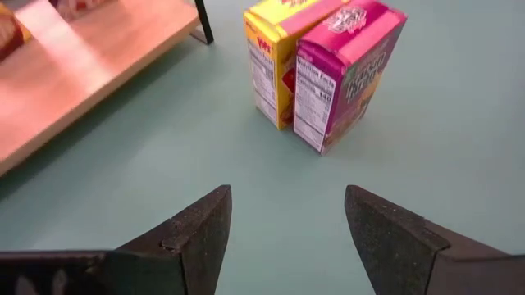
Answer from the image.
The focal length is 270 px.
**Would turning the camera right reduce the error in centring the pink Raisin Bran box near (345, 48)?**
Yes

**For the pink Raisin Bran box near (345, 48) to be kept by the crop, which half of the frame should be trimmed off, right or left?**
Left

